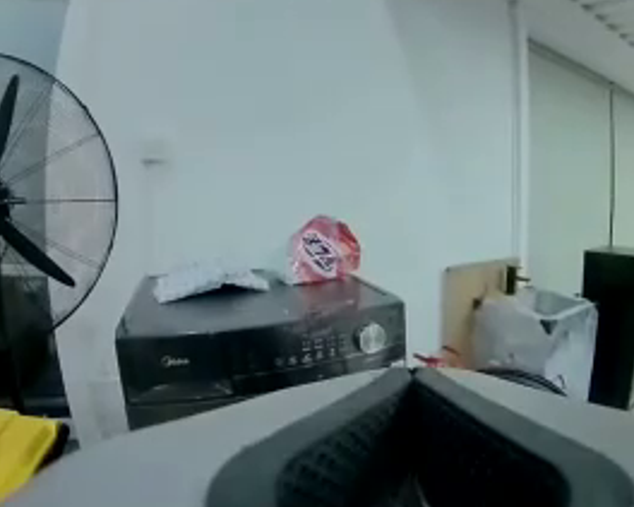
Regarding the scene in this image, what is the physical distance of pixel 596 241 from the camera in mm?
2685

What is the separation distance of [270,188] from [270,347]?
2.823ft

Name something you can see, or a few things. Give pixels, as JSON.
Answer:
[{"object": "standing fan", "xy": [1, 210]}]

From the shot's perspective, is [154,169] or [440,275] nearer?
[154,169]

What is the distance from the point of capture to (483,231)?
191.2 centimetres

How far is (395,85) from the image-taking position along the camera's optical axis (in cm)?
156.9

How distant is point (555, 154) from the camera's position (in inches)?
90.04

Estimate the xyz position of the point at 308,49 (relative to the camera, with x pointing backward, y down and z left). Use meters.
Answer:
(-1.402, -0.858, 0.066)

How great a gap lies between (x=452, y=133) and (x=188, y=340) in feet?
5.312

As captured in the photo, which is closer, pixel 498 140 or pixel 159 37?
pixel 159 37

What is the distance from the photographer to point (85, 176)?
103.1 centimetres

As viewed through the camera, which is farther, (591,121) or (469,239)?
(591,121)

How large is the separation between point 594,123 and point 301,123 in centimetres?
280.8

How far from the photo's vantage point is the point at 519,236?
1987 millimetres

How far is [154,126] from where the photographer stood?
1.270 metres

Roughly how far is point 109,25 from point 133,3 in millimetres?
121

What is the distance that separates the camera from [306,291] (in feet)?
3.061

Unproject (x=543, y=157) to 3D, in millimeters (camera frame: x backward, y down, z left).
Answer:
(-2234, -679, -1646)
